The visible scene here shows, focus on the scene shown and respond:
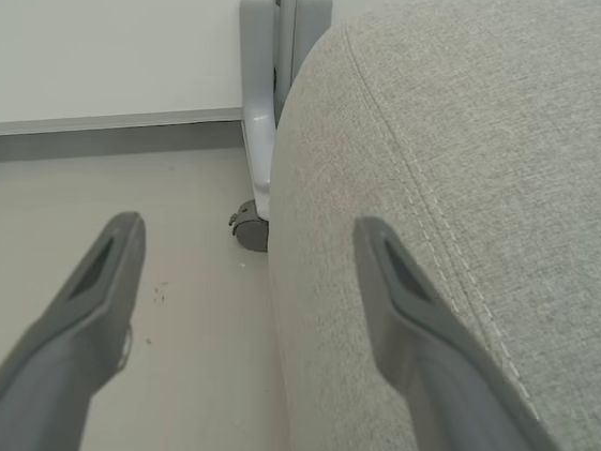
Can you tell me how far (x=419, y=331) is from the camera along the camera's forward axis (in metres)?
0.09

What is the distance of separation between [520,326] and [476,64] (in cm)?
13.8

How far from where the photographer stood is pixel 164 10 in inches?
23.14

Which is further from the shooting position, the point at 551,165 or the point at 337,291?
the point at 337,291

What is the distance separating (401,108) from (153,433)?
14.43 inches

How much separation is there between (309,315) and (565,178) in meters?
0.13

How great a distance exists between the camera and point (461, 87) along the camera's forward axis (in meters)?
0.25

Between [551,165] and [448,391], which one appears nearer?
[448,391]

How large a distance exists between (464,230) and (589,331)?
0.05 m

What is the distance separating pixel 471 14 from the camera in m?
0.29

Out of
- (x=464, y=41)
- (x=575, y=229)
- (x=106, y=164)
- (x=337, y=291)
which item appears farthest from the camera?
(x=106, y=164)

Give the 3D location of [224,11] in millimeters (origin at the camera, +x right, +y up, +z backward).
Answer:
(-90, 256, -605)

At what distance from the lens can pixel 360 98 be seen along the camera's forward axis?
28.1cm

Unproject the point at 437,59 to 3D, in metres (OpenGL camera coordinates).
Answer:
(0.068, 0.084, -0.271)

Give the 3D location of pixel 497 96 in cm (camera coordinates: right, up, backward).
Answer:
(8.5, 5.7, -23.9)

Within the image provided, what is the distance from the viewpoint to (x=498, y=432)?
7.1cm

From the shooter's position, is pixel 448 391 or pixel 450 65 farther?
pixel 450 65

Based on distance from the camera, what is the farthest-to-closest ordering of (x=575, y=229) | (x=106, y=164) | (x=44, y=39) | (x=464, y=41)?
(x=106, y=164), (x=44, y=39), (x=464, y=41), (x=575, y=229)

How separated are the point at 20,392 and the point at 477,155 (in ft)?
0.64

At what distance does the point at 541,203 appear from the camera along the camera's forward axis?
0.646ft

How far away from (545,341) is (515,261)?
0.03 meters

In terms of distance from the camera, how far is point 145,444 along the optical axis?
460mm

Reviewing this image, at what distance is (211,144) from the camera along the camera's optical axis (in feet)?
2.48
